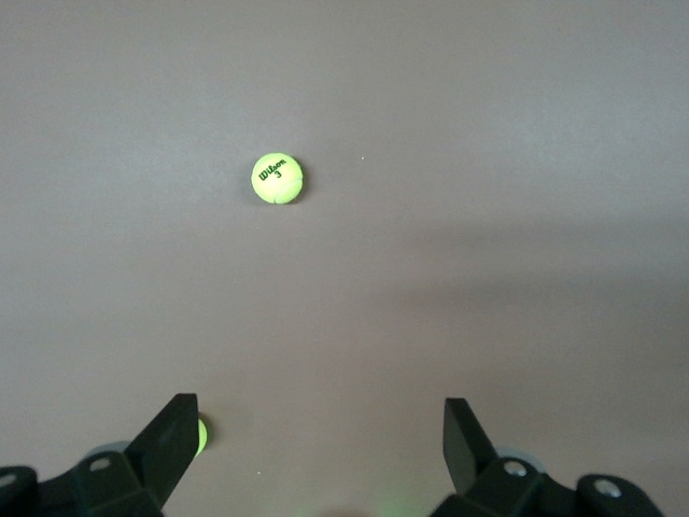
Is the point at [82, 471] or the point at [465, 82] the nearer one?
the point at [82, 471]

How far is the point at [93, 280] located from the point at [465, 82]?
62.0 cm

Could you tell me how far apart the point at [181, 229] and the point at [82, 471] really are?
55.4 cm

